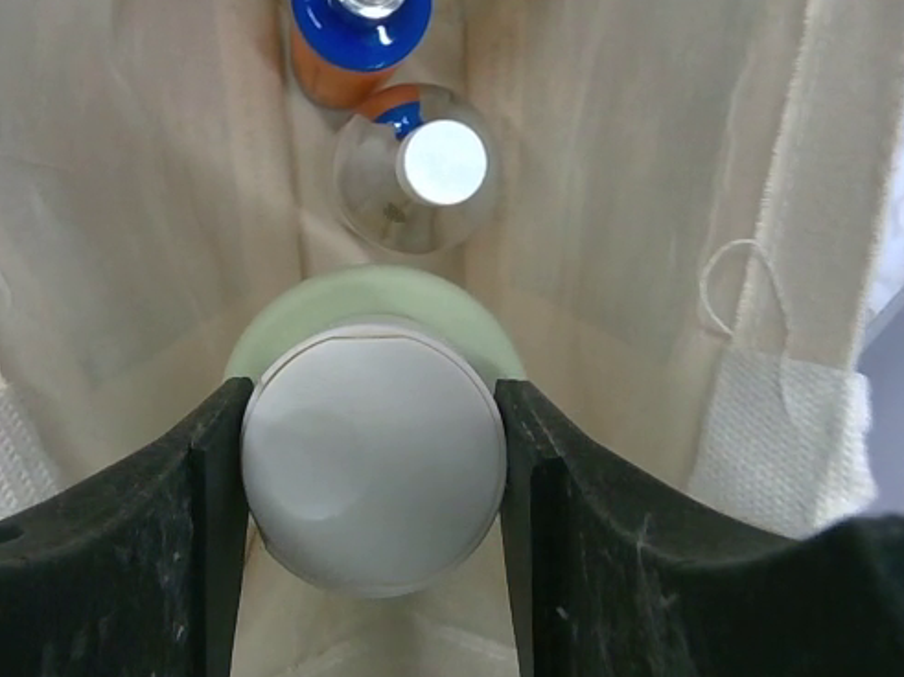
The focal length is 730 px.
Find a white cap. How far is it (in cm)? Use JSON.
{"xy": [418, 173], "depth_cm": 25.6}
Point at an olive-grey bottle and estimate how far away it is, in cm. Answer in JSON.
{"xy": [374, 464], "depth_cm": 12.2}
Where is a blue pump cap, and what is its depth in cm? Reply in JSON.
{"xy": [356, 2], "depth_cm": 25.4}
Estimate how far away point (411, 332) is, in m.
0.124
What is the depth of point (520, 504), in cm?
11.0
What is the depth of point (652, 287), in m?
0.213
